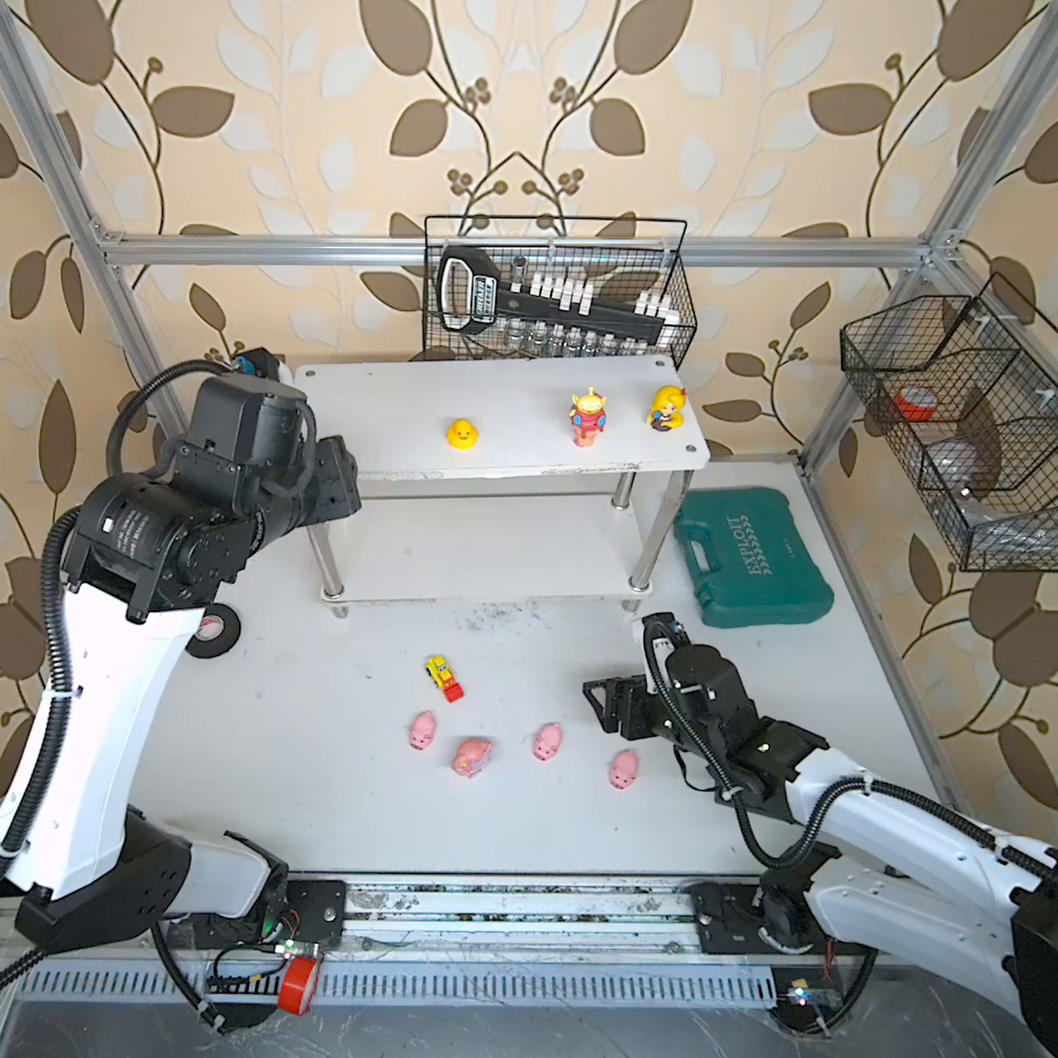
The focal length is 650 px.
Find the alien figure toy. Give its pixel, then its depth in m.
(588, 419), 0.717 m
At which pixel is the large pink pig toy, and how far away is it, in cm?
(468, 757), 82.4 cm
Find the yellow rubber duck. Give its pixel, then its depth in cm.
(461, 435), 73.9 cm
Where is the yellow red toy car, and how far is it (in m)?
(441, 669), 0.930 m
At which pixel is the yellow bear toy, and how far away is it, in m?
(664, 413), 0.760 m
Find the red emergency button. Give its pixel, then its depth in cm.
(301, 977), 67.6 cm
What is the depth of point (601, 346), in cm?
89.4
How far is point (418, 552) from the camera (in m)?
1.007
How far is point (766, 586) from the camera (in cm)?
98.6
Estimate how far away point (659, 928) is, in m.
0.753
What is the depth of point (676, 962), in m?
0.725
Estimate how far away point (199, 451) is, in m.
0.407
